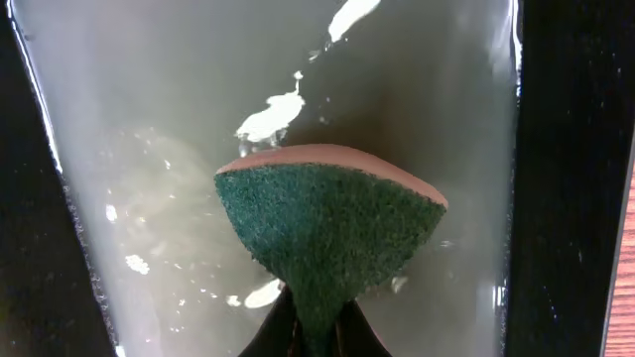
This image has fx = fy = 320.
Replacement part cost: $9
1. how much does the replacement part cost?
$9
2. What's the range from the camera to the surface at (101, 132)? (in metres) Just the number.
0.121
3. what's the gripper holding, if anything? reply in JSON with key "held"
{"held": "green sponge with an orange-pink edge"}
4. Is the distance from the camera to the surface at (147, 204) smaller than the distance from the camera to the surface at (616, 221)?
nope
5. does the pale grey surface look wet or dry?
It looks wet.
6. From the camera, how far is the green sponge at (332, 233)? (in metres) Just the number.
0.073
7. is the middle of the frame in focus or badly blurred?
Reasonably in focus
8. Compute the depth of the surface at (604, 73) in camera coordinates. (in metres) Just the number.
0.076
